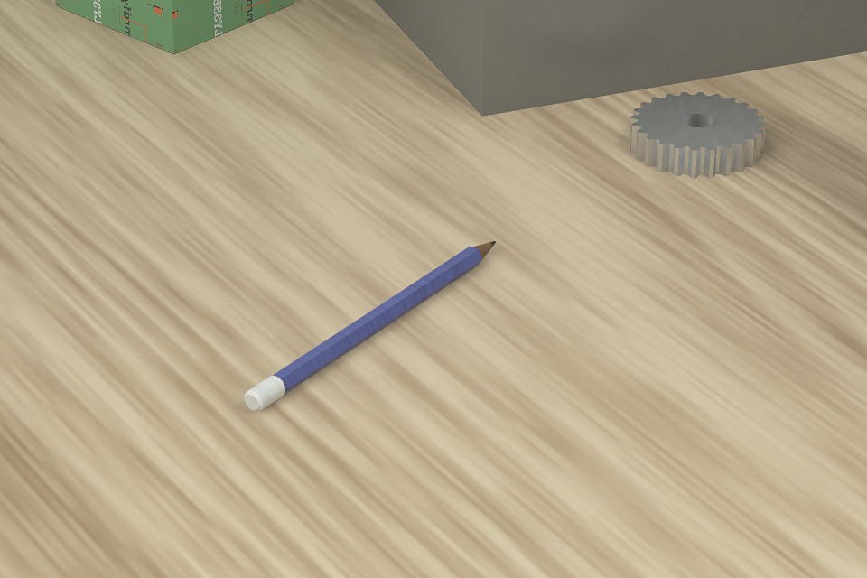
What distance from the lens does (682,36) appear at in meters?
1.11

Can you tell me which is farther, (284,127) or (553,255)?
(284,127)

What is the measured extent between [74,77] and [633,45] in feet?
0.72

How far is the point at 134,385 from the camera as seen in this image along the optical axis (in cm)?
91.8

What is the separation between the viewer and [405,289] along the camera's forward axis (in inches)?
37.77

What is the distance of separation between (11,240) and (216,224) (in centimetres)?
7.2

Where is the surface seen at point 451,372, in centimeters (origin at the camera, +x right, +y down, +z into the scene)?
(0.6, 2.7, 92.6)

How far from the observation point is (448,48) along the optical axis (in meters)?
1.11

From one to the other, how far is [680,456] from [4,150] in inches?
12.48

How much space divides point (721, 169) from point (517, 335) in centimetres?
14.2

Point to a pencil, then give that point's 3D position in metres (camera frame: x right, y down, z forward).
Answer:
(364, 328), at (-0.023, 0.013, 0.939)

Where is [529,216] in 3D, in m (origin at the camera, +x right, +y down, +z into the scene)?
(0.034, -0.026, 1.021)

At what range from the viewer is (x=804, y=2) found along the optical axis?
1.12 meters

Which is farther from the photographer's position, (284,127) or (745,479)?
(284,127)

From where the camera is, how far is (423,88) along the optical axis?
1.11 meters

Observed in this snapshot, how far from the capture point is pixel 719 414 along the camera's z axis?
0.90 metres

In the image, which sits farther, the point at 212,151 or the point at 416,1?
the point at 416,1

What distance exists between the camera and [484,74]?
108.4 cm
